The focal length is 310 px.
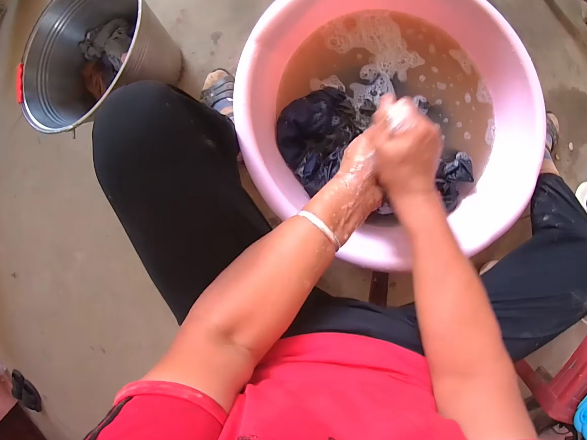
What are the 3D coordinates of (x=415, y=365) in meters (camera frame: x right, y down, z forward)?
(0.139, 0.167, 0.310)

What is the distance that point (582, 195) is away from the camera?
630mm

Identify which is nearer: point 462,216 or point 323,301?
point 323,301

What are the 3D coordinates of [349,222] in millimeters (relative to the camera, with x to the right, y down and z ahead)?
(63, 3, 349)

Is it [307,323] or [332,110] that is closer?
[307,323]

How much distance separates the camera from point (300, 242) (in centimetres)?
31.7

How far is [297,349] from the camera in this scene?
12.60 inches

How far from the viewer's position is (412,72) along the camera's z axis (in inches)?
22.09

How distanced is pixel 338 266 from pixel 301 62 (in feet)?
1.569

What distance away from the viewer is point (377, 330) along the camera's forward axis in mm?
331

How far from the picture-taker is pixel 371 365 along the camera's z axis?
1.013 feet

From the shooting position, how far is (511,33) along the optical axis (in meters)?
0.404

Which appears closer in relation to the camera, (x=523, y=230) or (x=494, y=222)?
(x=494, y=222)

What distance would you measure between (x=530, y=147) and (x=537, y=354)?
2.711 ft

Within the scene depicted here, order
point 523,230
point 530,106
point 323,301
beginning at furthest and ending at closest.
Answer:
point 523,230 > point 530,106 > point 323,301

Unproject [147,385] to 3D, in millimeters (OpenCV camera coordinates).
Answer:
(-107, 117, 182)

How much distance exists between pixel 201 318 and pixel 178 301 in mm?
62

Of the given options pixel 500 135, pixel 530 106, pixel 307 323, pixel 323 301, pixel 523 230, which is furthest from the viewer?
pixel 523 230

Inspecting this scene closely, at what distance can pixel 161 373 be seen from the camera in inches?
8.04

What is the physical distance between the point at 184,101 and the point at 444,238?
0.296 meters

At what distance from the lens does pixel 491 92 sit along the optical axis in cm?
54.4

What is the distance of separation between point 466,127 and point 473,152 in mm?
57

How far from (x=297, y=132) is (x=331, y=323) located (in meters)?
0.368
